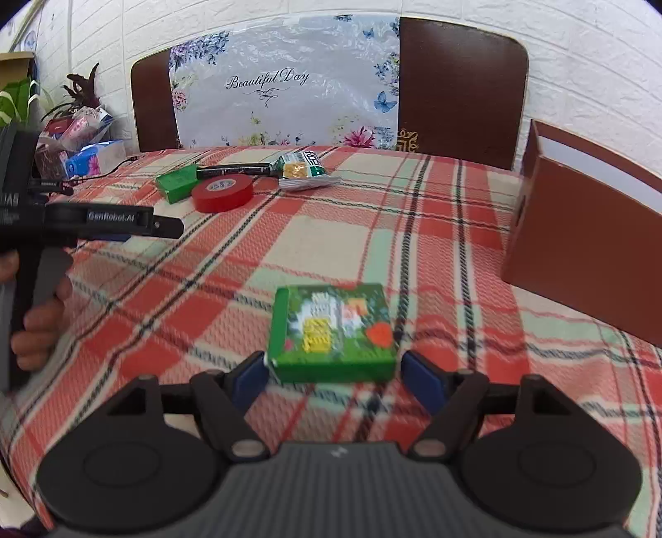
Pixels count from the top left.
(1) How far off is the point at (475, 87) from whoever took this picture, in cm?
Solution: 35.9 centimeters.
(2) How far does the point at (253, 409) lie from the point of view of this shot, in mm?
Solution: 133 millimeters.
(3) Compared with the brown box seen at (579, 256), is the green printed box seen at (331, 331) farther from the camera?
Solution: No.
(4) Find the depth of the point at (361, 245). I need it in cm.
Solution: 24.3 centimeters.
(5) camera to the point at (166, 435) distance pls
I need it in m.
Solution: 0.054 meters.
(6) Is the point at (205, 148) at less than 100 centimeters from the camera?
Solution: Yes.
